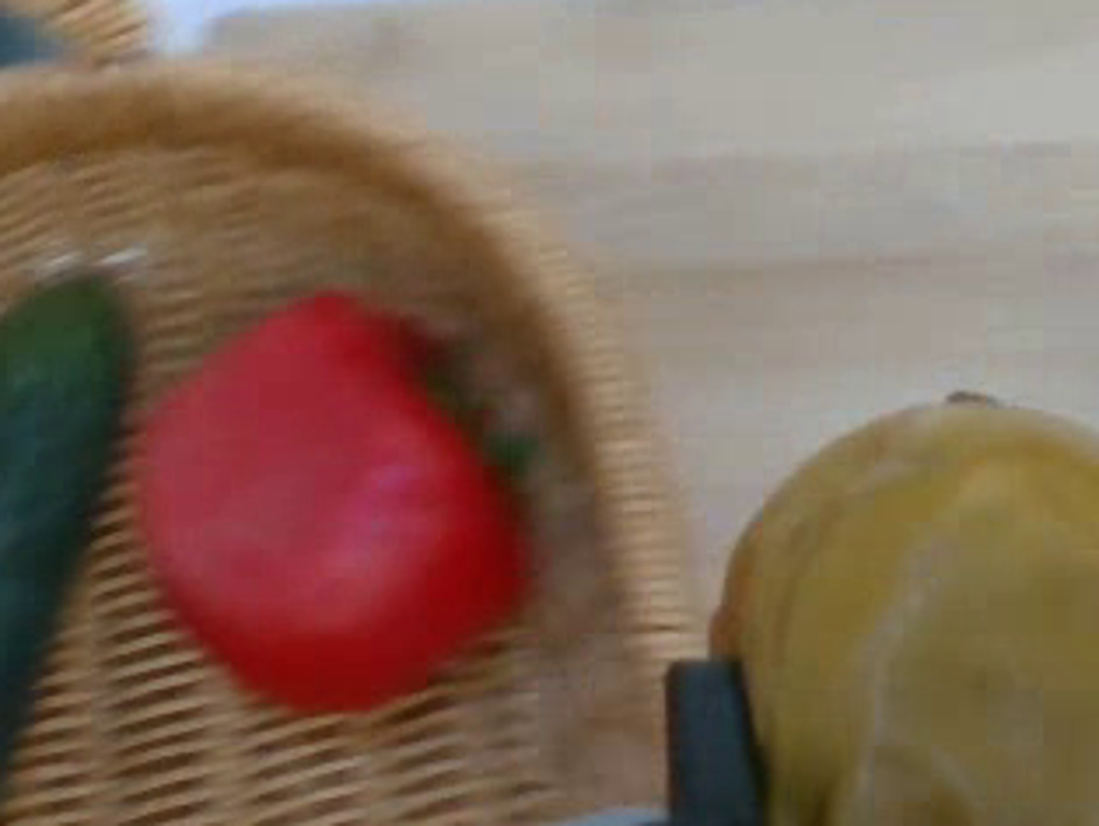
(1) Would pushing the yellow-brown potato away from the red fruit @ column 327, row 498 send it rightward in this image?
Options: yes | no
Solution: yes
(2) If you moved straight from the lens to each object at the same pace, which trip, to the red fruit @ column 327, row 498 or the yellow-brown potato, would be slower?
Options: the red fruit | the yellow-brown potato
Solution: the red fruit
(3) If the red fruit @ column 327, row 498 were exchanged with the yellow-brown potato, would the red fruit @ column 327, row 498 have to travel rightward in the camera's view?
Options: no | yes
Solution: yes
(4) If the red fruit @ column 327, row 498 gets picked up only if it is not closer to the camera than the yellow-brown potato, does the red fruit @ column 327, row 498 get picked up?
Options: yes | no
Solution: yes
